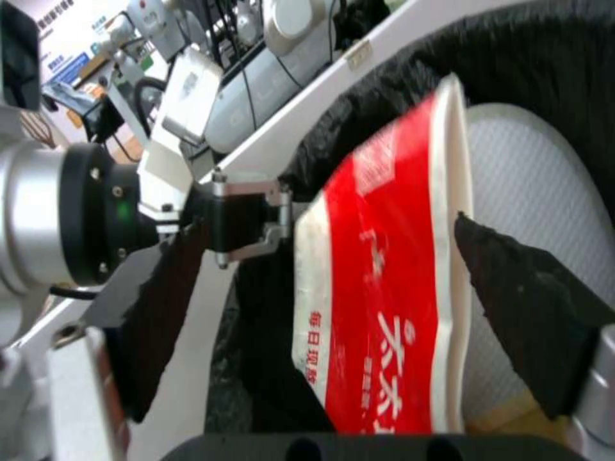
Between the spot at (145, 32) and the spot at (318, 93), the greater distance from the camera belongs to the spot at (145, 32).
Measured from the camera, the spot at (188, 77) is 0.214 metres away.
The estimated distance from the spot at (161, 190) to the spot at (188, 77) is 0.062 metres.
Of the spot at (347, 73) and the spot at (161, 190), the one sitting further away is the spot at (347, 73).
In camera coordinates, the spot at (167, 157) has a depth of 0.207 metres.
